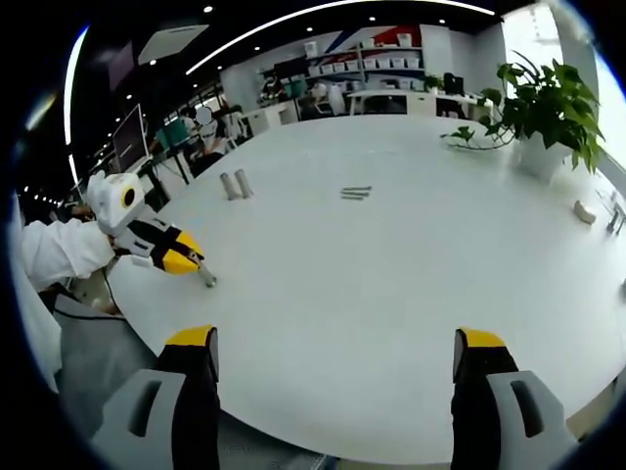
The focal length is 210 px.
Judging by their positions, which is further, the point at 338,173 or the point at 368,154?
the point at 368,154

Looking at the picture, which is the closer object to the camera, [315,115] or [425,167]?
[425,167]

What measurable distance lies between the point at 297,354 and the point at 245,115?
12.987 feet

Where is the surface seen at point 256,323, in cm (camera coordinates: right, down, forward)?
(-7.6, 9.2, 20.6)

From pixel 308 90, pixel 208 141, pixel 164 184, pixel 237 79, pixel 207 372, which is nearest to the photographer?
pixel 207 372

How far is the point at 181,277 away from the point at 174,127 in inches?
76.44

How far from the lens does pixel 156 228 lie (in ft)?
0.700

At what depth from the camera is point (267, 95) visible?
3612 millimetres

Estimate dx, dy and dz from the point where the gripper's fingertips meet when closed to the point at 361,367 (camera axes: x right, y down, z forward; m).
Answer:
(0.027, 0.051, 0.031)

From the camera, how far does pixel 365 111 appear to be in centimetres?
346.8

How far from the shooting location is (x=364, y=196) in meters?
0.349

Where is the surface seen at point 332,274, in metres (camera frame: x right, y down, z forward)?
(0.007, 0.041, 0.240)

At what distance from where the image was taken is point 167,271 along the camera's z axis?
8.02 inches

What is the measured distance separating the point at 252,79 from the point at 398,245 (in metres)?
6.224

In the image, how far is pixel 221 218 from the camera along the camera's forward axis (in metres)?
0.389

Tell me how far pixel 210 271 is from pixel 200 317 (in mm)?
80

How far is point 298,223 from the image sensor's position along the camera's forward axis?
32.5 centimetres

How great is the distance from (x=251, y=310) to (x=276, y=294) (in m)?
0.036

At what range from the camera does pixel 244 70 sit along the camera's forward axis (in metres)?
3.944

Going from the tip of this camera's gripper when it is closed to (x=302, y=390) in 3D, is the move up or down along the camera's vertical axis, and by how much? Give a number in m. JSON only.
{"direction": "down", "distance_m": 0.071}

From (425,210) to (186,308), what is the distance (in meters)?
0.386

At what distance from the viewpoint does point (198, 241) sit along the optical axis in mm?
348

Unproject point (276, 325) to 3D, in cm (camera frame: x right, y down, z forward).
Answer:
(-5.2, 9.1, 20.2)

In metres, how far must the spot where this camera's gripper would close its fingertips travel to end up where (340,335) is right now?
0.066

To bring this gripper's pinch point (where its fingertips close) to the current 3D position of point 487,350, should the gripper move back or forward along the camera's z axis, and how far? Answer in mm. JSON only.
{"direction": "back", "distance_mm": 64}

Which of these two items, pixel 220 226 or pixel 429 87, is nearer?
pixel 220 226

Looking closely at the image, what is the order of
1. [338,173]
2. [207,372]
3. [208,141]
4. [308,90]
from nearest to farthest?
[207,372] < [338,173] < [208,141] < [308,90]
